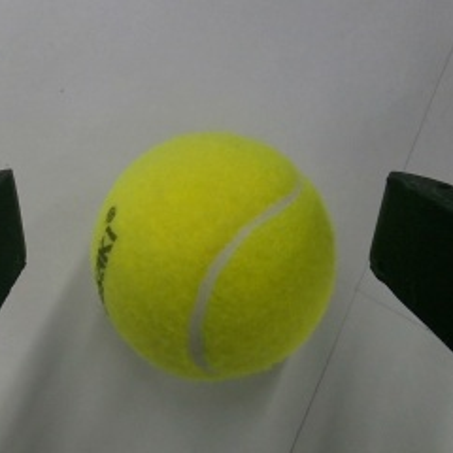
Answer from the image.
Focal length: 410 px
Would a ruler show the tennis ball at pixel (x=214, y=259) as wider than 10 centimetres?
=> No.
